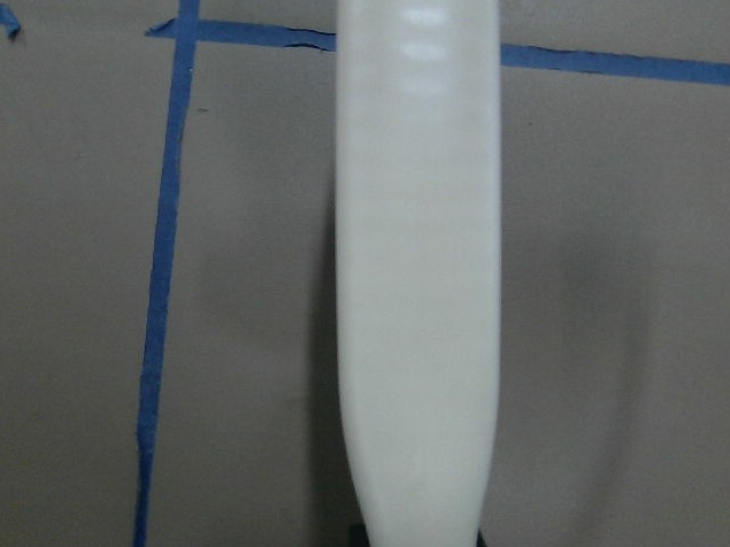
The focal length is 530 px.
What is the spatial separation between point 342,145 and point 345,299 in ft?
0.118

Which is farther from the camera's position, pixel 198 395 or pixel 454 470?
pixel 198 395

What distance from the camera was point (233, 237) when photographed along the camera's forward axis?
0.255 m

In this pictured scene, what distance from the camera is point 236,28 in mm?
253

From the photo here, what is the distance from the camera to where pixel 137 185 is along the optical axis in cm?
25.6

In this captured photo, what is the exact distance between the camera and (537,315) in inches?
9.88

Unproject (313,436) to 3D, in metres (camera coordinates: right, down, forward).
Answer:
(-0.025, 0.078, 0.256)

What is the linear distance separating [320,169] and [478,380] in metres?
0.159

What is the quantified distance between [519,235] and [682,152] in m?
0.085

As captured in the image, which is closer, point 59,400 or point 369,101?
point 369,101

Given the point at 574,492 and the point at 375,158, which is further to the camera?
the point at 574,492

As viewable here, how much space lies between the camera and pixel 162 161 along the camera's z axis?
0.838 ft

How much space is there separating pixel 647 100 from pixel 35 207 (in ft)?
0.973

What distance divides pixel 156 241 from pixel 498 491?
0.663 feet

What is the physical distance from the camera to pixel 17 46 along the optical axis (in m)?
0.256

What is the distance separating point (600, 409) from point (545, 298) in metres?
0.059

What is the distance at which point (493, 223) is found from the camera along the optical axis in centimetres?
12.2

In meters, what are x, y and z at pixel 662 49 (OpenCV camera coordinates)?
(0.140, -0.105, 0.247)

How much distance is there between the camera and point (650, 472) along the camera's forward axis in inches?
9.88

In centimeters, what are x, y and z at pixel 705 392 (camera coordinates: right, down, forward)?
(16.1, 5.6, 25.0)

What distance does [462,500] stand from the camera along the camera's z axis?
0.392 ft
